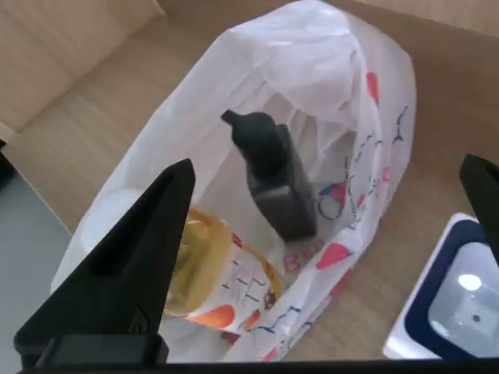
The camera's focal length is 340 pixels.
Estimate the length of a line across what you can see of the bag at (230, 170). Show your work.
True span ≈ 20.2 cm
Endpoints: (152, 116), (358, 258)
Span in pixels = √((358 - 152)² + (258 - 116)²) = 250 px
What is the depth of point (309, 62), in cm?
32.0
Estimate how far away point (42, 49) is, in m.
0.475
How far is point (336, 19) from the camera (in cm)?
27.1
